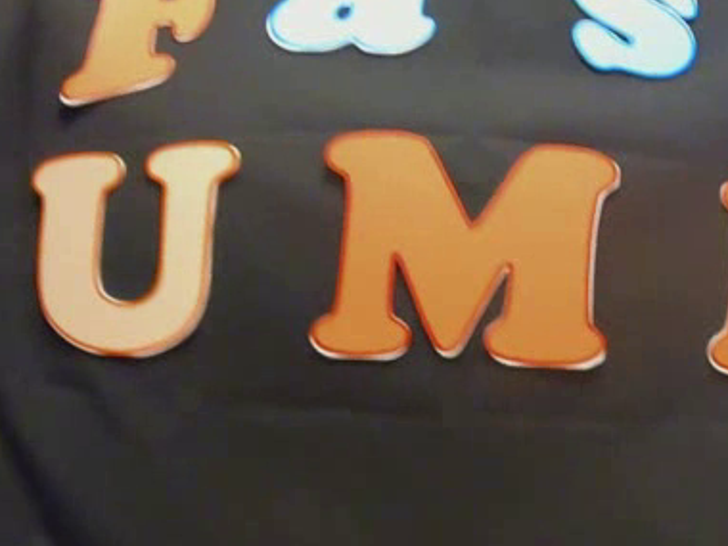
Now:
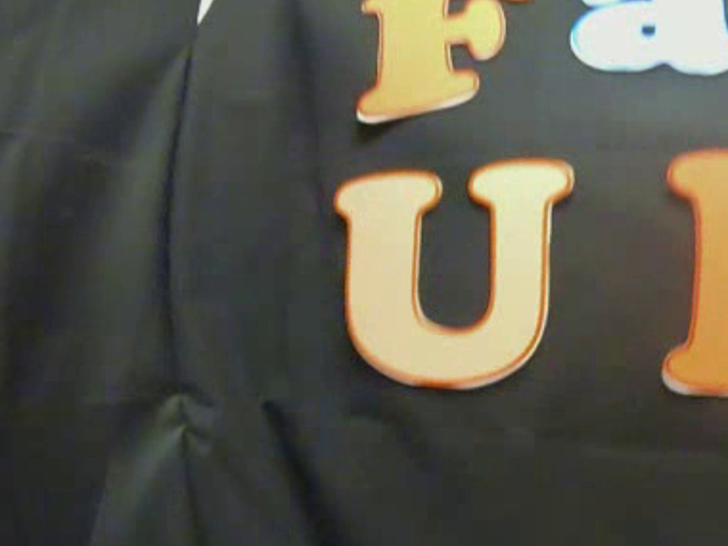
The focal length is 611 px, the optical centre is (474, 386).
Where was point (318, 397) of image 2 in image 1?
[22, 369]
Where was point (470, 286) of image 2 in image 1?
[143, 260]
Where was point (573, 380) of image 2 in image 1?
[238, 348]
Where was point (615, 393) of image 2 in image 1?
[277, 360]
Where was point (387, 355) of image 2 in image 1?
[73, 327]
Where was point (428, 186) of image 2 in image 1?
[111, 166]
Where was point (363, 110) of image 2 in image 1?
[66, 92]
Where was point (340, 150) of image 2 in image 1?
[45, 131]
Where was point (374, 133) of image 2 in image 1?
[74, 115]
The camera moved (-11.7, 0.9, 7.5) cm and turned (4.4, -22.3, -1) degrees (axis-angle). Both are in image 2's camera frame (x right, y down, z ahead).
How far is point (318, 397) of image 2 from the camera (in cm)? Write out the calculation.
Match in image 1: (22, 369)
Lens distortion: too large to triangulate
Estimated depth ≈ 79.1 cm
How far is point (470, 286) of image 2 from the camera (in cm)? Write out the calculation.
Match in image 1: (143, 260)
Lens distortion: too large to triangulate
Estimated depth ≈ 70.3 cm
